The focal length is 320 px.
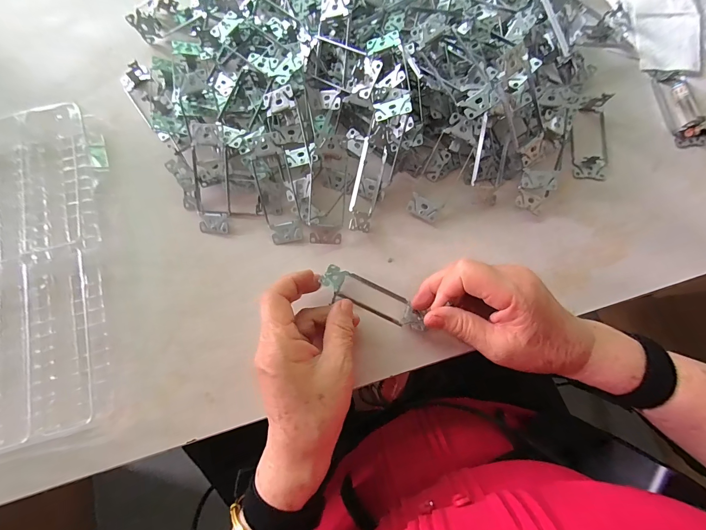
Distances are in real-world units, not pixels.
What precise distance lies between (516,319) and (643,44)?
15.78 inches

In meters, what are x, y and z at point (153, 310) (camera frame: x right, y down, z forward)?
(-0.199, 0.046, 0.323)

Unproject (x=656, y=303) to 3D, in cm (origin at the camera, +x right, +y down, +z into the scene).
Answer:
(71.8, 9.1, 76.4)

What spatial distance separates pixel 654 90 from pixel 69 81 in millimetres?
693

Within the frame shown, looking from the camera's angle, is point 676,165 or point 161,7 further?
point 161,7

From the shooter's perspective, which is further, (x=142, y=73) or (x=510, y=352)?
(x=142, y=73)

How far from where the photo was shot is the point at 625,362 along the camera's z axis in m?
0.25

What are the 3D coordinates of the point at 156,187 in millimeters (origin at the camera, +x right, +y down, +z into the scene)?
(-216, -85, 354)

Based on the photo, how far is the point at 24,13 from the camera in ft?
1.37

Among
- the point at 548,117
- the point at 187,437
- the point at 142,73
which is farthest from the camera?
the point at 142,73

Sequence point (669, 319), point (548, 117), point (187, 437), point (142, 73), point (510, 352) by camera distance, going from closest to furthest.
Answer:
point (510, 352) → point (187, 437) → point (548, 117) → point (142, 73) → point (669, 319)

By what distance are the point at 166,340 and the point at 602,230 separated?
18.03 inches

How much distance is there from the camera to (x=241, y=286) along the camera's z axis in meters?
0.33

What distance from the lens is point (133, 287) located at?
1.081ft

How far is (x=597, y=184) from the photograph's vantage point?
13.66 inches

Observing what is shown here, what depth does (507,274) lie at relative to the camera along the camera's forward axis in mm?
253

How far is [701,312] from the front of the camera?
2.244ft

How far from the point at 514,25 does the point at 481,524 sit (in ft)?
1.39

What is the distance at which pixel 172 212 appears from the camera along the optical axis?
0.35m

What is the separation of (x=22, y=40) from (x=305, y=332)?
528 millimetres

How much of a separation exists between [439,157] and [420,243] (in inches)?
3.74

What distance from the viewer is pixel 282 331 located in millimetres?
240

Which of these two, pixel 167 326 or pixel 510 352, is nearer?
pixel 510 352
